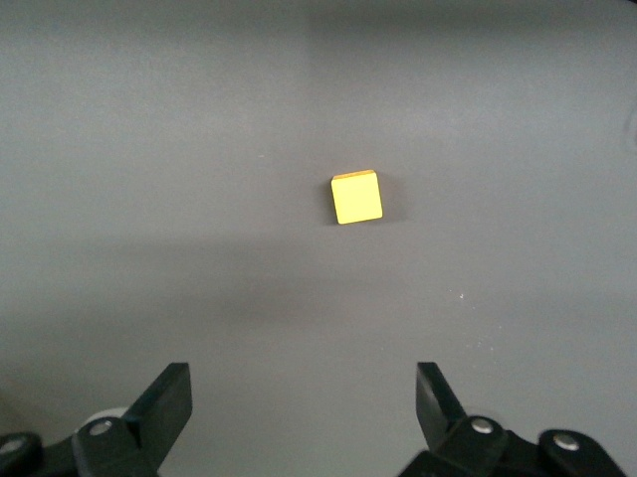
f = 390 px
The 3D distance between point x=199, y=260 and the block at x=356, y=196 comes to 222 mm.
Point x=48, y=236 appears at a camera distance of 497 mm.
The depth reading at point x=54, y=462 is 100 mm.
